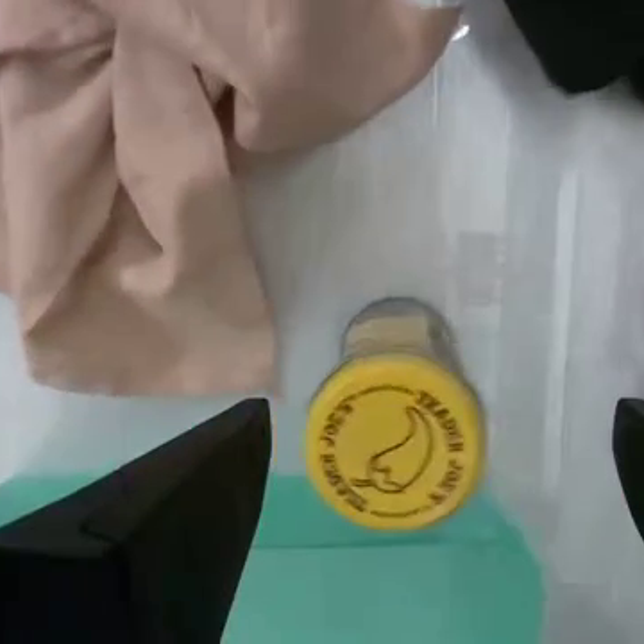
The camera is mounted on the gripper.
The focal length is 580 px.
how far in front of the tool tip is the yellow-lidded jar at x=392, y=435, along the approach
33 mm
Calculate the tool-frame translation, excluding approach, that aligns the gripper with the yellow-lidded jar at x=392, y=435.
left: 11 mm and down: 21 mm
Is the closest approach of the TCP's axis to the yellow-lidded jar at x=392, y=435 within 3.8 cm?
yes
